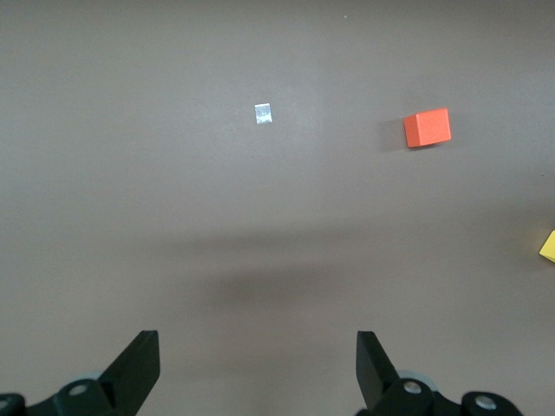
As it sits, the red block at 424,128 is 0.048 metres tall.
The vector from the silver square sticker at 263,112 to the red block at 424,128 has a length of 0.250 metres.
